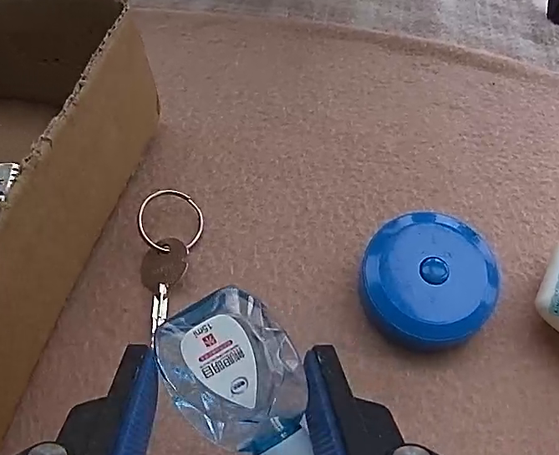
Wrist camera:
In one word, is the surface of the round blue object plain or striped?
Plain
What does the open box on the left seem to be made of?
It seems to be made of brown corrugated cardboard.
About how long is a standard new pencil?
About 19 centimetres
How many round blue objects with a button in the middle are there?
Just one
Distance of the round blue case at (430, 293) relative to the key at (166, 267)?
~96mm
